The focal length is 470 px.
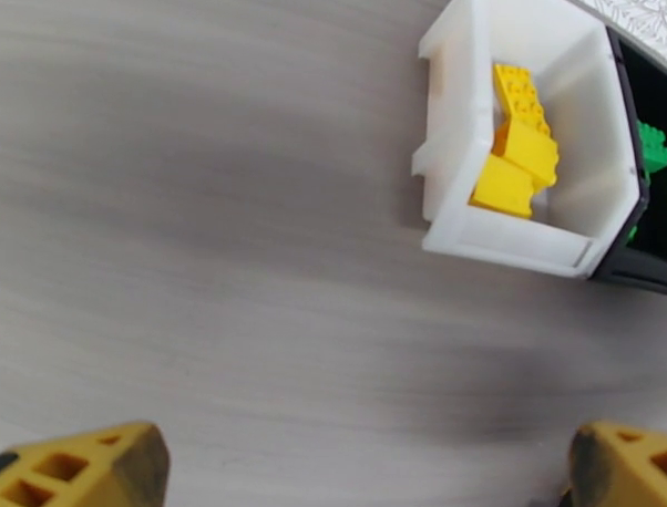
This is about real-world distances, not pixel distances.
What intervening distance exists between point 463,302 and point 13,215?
263 mm

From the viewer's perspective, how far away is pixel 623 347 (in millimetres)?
299

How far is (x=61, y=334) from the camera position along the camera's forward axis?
0.654 feet

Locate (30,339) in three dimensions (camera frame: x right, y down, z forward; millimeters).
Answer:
(-156, 46, 193)

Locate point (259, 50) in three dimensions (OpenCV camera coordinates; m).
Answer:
(-0.047, -0.125, 0.265)

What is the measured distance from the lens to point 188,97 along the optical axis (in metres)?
0.246

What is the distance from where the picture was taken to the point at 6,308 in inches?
7.56

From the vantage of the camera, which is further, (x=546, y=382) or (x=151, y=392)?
(x=546, y=382)

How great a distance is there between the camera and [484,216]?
0.231m

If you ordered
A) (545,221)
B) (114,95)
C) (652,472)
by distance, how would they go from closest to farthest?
(652,472) → (114,95) → (545,221)

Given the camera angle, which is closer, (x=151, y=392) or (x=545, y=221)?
(x=151, y=392)

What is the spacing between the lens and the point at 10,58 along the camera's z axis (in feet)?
0.707

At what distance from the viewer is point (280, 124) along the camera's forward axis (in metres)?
0.258

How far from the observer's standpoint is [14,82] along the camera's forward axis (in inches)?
8.44

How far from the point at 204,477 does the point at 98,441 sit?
0.488ft

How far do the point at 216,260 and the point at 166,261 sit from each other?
1.03 inches

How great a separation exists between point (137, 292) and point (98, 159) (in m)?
0.076

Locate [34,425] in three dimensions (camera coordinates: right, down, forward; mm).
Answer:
(-154, 90, 184)

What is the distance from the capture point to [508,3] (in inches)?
10.26

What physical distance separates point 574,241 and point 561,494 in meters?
0.177

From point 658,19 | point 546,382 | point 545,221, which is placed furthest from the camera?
point 658,19

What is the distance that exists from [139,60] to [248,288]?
0.498 feet

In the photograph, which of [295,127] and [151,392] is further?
[295,127]
